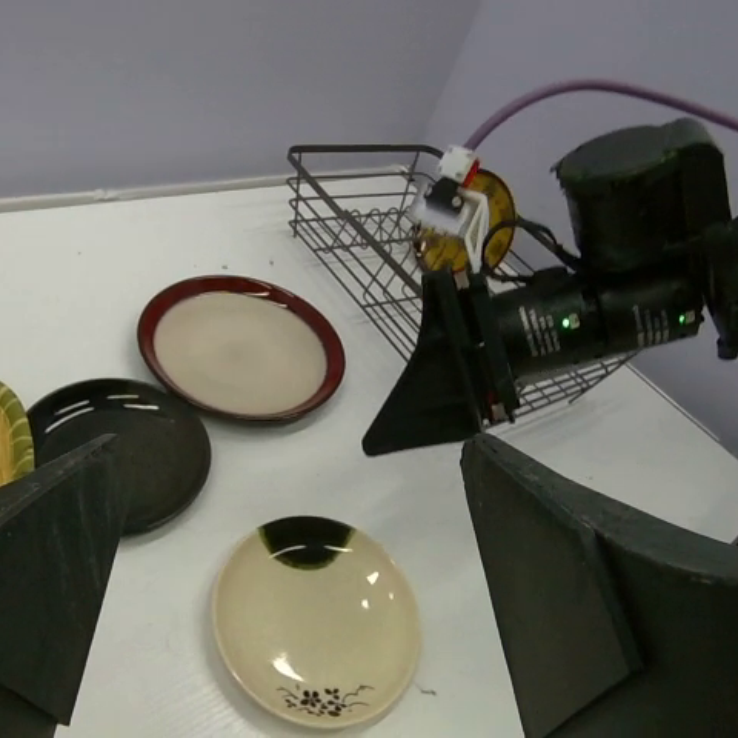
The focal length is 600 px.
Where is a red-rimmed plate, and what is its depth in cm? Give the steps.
Pixel: (236, 345)
Edges: (139, 319), (342, 377)
Size in pixels = √((342 - 139)² + (377 - 319)²) = 211 px
True size ≈ 20.1 cm
Distance = focal length × true size / size in pixels = 600 × 20.1 / 211 = 57.2 cm
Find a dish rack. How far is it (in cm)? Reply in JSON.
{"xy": [352, 222], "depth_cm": 66.2}
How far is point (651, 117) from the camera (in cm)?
74.5
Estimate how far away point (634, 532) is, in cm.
8.3
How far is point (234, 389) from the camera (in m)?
0.559
